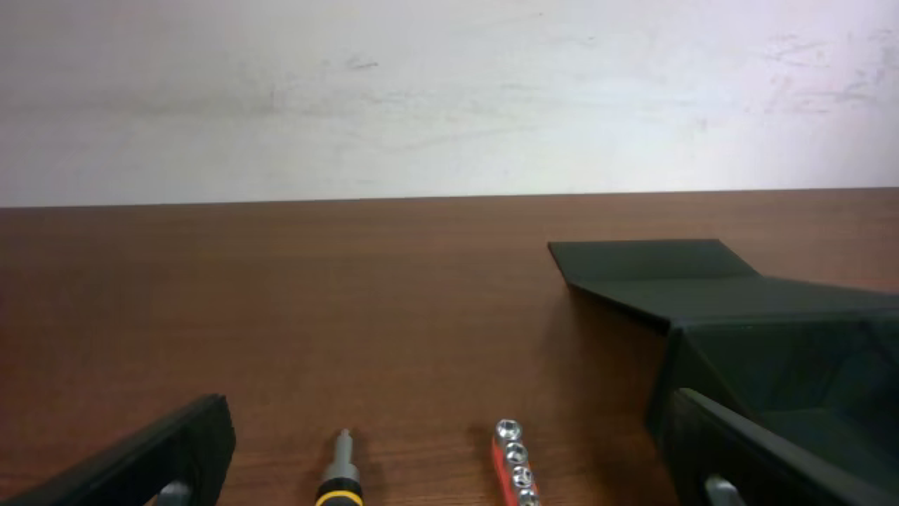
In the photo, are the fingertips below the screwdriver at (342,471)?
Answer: No.
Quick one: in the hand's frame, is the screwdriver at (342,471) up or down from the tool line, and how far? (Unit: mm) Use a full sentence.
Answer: The up/down move of the end effector in its own frame that lines it up with the screwdriver at (342,471) is 145 mm down.
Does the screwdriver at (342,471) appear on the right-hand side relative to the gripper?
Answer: no
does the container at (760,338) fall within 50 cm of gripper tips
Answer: yes
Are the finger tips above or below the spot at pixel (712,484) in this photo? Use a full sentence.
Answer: The finger tips appear above the spot at pixel (712,484) in the photo.
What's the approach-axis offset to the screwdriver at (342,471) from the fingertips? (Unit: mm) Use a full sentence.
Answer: Only counting the approach direction, the screwdriver at (342,471) is forward of the fingertip plane by 100 mm.
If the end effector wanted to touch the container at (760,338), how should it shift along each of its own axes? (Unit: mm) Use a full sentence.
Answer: The TCP reaches the container at (760,338) after a tool-frame translation of 191 mm right, 97 mm down and 157 mm forward.
